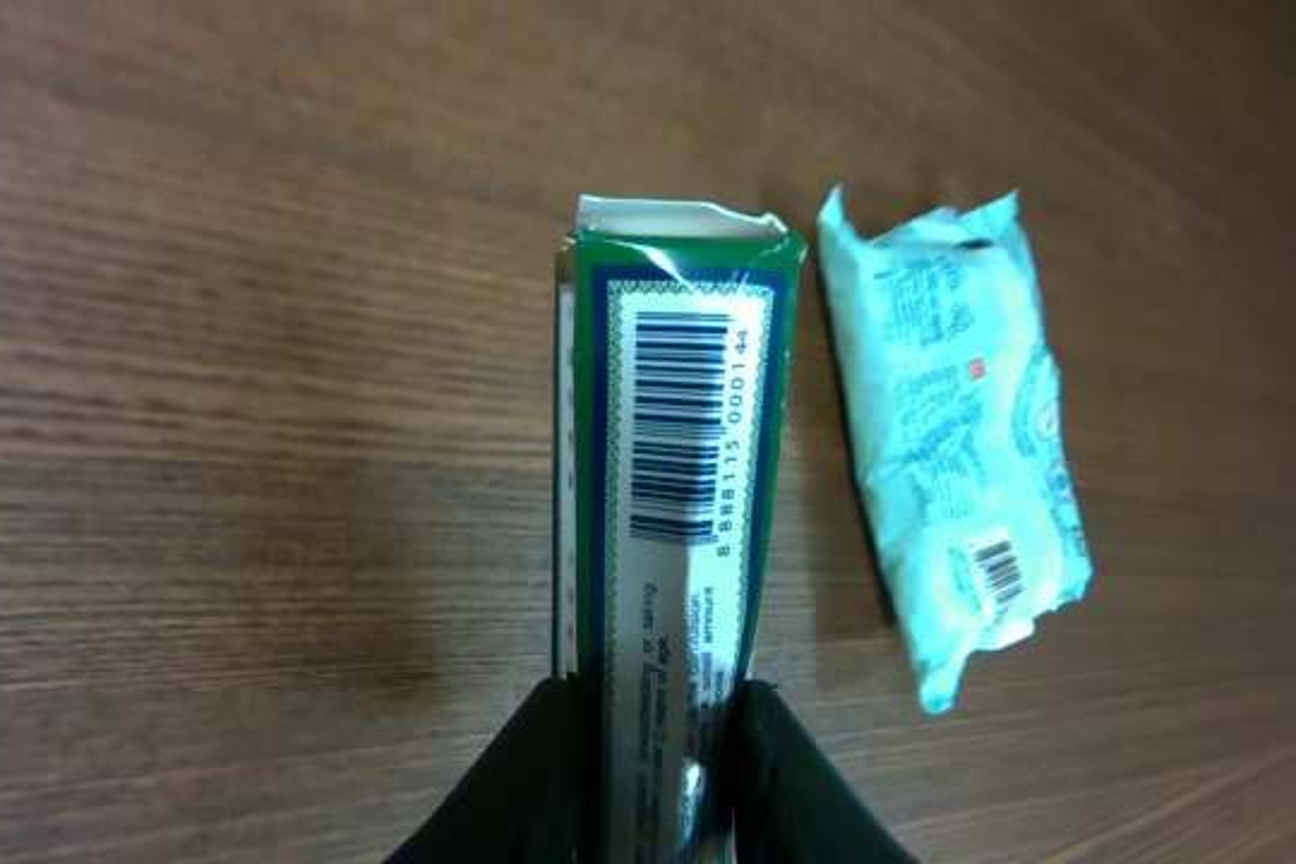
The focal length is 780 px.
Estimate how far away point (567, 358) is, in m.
0.081
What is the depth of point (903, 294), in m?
0.187
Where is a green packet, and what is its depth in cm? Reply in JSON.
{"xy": [675, 267], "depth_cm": 7.4}
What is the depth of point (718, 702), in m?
0.086
